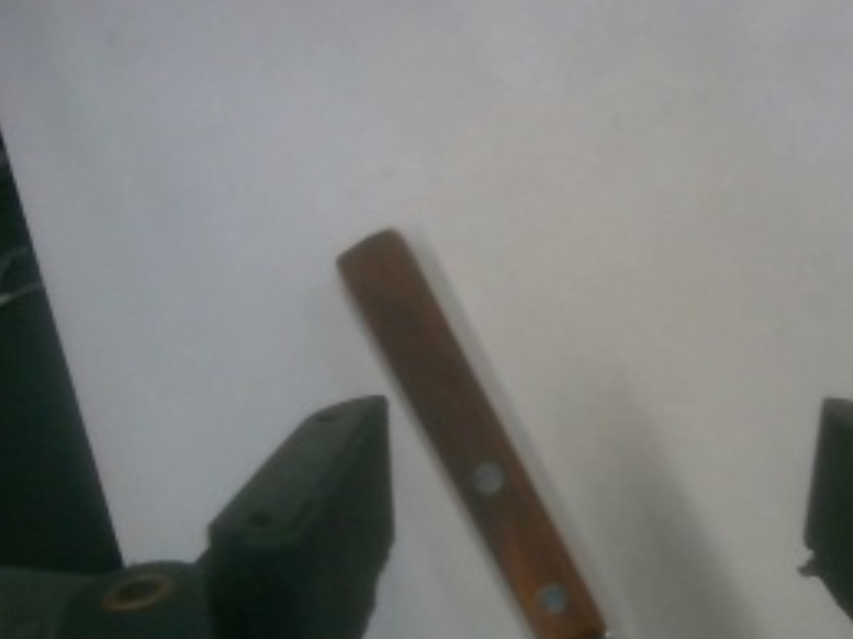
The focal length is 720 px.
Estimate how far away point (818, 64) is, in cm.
17.2
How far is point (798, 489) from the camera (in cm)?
15.0
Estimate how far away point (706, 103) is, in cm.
17.2
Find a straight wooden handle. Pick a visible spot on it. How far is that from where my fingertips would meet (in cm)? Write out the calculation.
Where the fingertips would meet: at (592, 437), depth ≈ 11.2 cm
Straight wooden handle: at (383, 278), depth ≈ 15.6 cm
Forward = object depth - fingertip depth = 15.6 - 11.2 = 4.4 cm
Right of the fingertips ≈ -4.2 cm
Down from the fingertips ≈ -3.2 cm
Straight-line distance = √(forward² + right² + down²) = √(4.4² + (-4.2)² + (-3.2)²) = 6.9 cm
